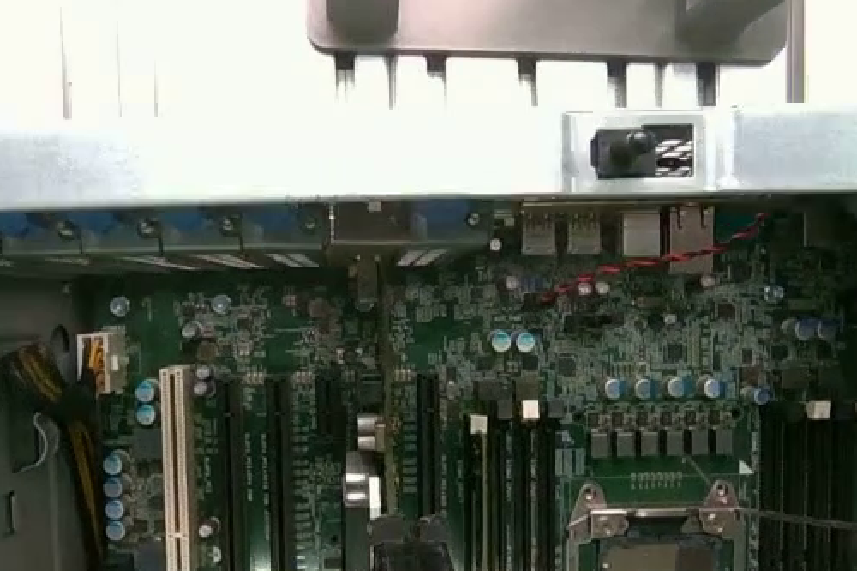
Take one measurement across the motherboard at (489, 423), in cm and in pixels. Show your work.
Physical span ≈ 27.5 cm
Edge pixels: (102, 416), (760, 429)
Span in the image = √((760 - 102)² + (429 - 416)²) = 658 px
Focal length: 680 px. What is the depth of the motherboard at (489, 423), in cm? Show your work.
Distance from the camera = focal length × physical span / span in the image = 680 × 27.5 / 658 = 28.4 cm
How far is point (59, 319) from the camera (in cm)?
25.9
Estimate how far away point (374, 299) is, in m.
0.276
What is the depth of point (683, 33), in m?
0.290
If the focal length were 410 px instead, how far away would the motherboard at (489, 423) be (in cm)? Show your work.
Distance from the camera = focal length × physical span / span in the image = 410 × 27.5 / 658 = 17.1 cm
